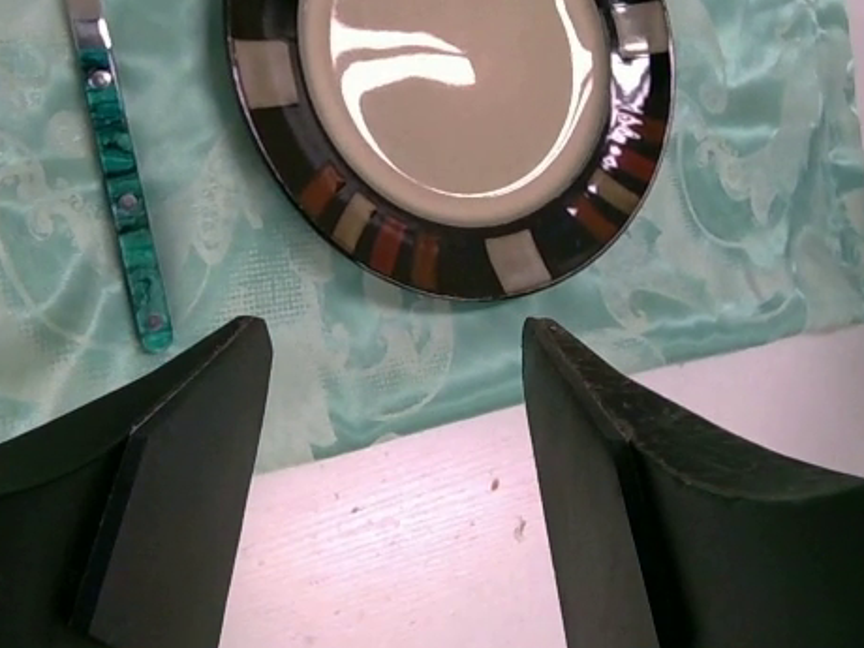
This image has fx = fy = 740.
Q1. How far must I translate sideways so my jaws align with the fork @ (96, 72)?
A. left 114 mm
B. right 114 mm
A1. A

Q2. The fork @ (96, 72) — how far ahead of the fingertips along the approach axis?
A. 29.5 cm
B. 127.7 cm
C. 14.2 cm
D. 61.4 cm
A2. C

